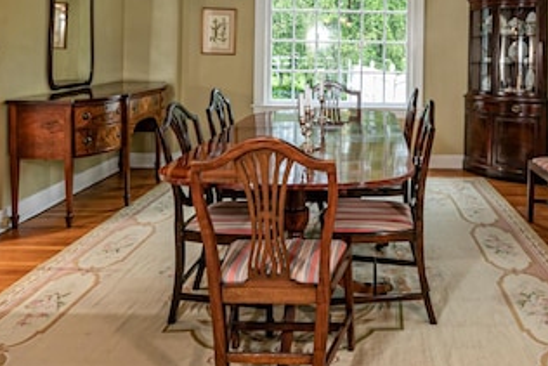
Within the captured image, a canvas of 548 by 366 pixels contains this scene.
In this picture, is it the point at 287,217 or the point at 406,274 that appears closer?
the point at 287,217

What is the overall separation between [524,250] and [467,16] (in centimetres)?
370

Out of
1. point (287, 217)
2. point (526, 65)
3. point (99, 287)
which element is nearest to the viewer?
point (287, 217)

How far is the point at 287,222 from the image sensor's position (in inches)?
109

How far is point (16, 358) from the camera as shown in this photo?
288 cm

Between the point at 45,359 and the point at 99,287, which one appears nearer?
the point at 45,359

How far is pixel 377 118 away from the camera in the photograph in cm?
489

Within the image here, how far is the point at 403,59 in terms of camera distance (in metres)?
7.26

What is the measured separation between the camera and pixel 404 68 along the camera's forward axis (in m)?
7.27

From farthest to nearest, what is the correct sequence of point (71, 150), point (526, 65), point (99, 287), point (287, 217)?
point (526, 65), point (71, 150), point (99, 287), point (287, 217)

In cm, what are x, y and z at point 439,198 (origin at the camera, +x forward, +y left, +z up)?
(559, -137, -13)

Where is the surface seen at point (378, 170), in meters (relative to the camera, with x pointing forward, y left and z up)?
(2.82, -0.44, 0.05)

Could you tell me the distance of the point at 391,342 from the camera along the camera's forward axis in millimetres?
2882

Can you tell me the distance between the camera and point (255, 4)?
7.30 meters

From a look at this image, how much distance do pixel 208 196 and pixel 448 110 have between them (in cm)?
406

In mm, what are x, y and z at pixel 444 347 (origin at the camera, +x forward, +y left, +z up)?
(2810, -702, -672)

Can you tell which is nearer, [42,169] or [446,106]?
[42,169]

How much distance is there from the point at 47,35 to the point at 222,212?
3.01 metres

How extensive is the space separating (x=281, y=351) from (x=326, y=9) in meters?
5.36

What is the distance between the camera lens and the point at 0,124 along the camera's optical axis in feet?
15.7

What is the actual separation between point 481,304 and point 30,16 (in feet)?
12.4

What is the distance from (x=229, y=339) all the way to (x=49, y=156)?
8.58ft

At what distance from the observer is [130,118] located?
5728 millimetres
